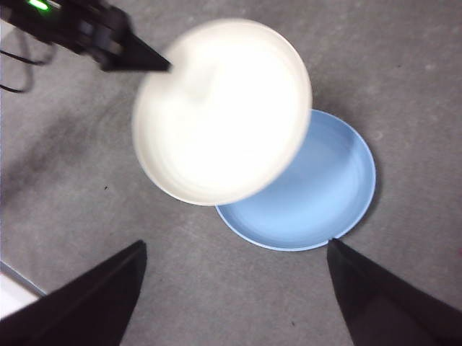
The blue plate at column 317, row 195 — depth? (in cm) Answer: 40.2 cm
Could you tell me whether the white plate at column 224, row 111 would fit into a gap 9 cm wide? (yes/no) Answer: no
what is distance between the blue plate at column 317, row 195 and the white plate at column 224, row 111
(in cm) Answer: 15.5 cm
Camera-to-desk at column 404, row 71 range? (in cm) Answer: 47.0 cm
